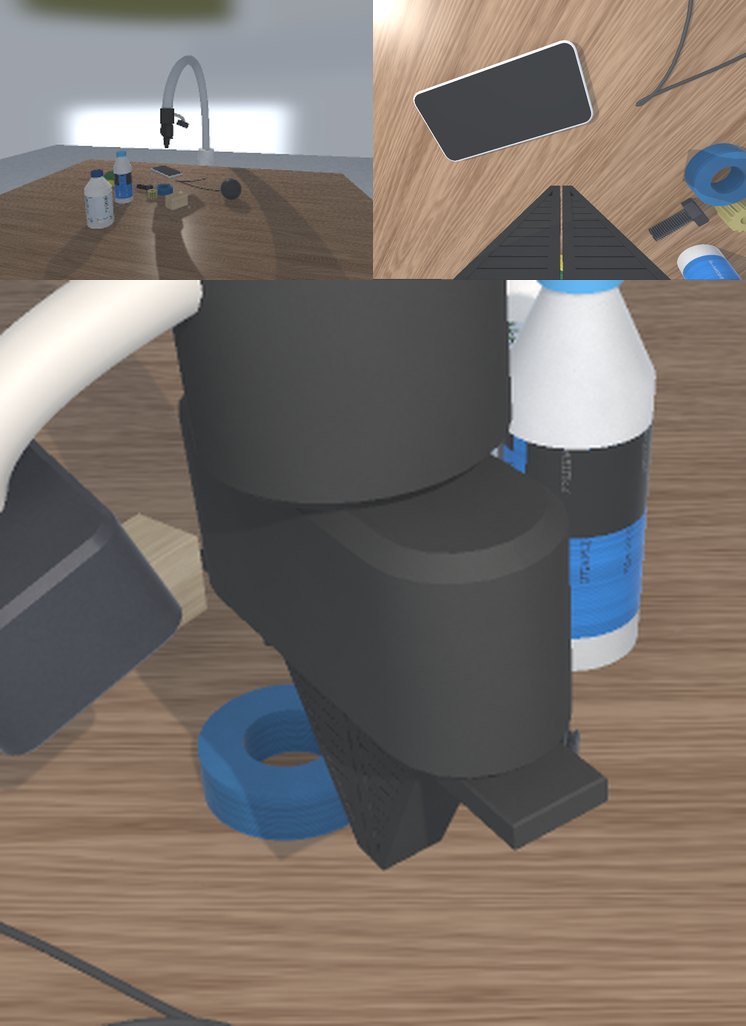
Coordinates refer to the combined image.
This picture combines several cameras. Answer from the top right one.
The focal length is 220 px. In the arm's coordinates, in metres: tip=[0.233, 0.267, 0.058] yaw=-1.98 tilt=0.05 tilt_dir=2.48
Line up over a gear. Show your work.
Gear: pixel (733, 215)
Spot straight below the gripper: (562, 121)
Offset right in the picture ≈ 0.178 m
Offset up in the picture ≈ -0.098 m
Picture right, in the arm's axes = (cos(yaw), sin(yaw)) = (cos(-1.98), sin(-1.98)) = (-0.398, -0.917)
Picture up, in the arm's axes = (-sin(yaw), cos(yaw)) = (0.917, -0.398)
Move = offset right * picture right + offset up * picture up = 0.178 * (-0.398, -0.917) + (-0.098) * (0.917, -0.398) = (-0.161, -0.124) m
Goal = tip + move = (0.233, 0.267) + (-0.161, -0.124) = (0.072, 0.143) m
Length of the move = sqrt((-0.161)^2 + (-0.124)^2) = 0.203 m
Lined up already (within 0.02 m)? 0.203 >= 0.02, so no
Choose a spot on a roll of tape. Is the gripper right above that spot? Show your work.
Roll of tape: pixel (711, 164)
Spot straight below the gripper: (562, 121)
Offset right in the picture ≈ 0.142 m
Offset up in the picture ≈ -0.040 m
Picture right, in the arm's axes = (cos(yaw), sin(yaw)) = (cos(-1.98), sin(-1.98)) = (-0.398, -0.917)
Picture up, in the arm's axes = (-sin(yaw), cos(yaw)) = (0.917, -0.398)
Move = offset right * picture right + offset up * picture up = 0.142 * (-0.398, -0.917) + (-0.040) * (0.917, -0.398) = (-0.093, -0.114) m
Goal = tip + move = (0.233, 0.267) + (-0.093, -0.114) = (0.140, 0.153) m
Length of the move = sqrt((-0.093)^2 + (-0.114)^2) = 0.147 m
Lined up (within 0.02 m)? 0.147 >= 0.02, so no
